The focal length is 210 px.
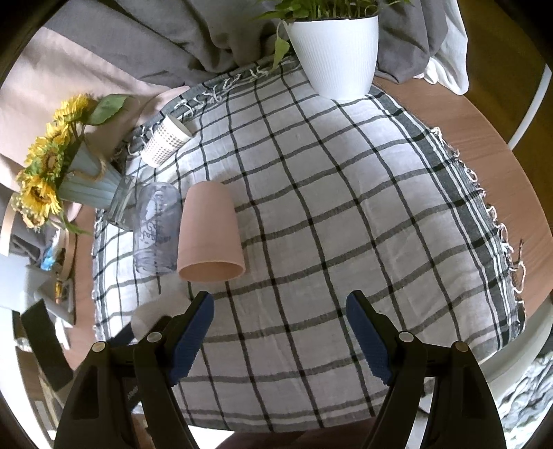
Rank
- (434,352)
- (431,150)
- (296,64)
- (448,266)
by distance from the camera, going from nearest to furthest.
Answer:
(434,352), (448,266), (431,150), (296,64)

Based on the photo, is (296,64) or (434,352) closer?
(434,352)

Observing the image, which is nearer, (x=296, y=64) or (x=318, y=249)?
(x=318, y=249)

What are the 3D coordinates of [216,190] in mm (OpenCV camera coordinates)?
(-72, -54, 233)

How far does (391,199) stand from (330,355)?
0.184 metres

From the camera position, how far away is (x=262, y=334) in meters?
0.216

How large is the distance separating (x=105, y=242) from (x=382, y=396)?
554mm

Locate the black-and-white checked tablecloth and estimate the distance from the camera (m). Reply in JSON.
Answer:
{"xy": [346, 207], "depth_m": 0.233}

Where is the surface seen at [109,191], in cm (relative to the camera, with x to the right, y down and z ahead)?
(-38.4, -10.3, 35.8)

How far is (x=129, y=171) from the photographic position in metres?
0.404

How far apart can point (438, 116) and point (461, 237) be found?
215 millimetres

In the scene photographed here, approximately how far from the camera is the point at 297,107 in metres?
0.307

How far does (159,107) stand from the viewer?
38.8 cm

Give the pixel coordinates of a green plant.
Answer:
[335,52]

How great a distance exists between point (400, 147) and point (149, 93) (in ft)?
1.792

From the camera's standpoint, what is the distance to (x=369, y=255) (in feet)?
0.688

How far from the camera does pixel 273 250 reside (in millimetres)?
243

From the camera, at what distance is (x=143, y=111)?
1.247ft

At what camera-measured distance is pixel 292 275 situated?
0.747 feet
